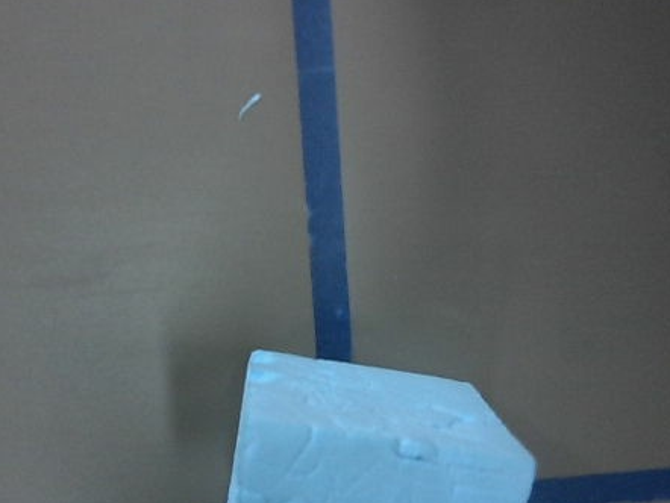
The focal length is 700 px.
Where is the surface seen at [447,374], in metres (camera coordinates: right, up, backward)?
(0.028, -0.031, -0.173)

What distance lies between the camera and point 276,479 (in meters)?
0.120

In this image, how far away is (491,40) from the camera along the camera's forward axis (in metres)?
0.168

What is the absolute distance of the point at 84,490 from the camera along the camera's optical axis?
0.554 feet

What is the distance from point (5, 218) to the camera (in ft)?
0.537

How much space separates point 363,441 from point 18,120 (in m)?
0.108

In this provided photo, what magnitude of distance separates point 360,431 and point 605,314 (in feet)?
0.270

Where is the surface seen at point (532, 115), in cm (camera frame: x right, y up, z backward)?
(4.7, 3.2, -17.1)

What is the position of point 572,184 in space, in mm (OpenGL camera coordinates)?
(57, 16, -172)

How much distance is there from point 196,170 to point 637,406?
12.4 centimetres

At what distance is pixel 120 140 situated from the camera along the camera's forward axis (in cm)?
16.5

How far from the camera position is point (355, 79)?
0.168m

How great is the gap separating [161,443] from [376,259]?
6.9 centimetres

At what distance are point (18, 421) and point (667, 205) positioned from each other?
167 mm

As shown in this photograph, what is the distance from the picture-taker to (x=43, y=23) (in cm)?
16.1

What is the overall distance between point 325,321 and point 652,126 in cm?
9.2

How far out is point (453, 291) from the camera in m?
0.171

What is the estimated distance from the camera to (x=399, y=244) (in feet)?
0.558
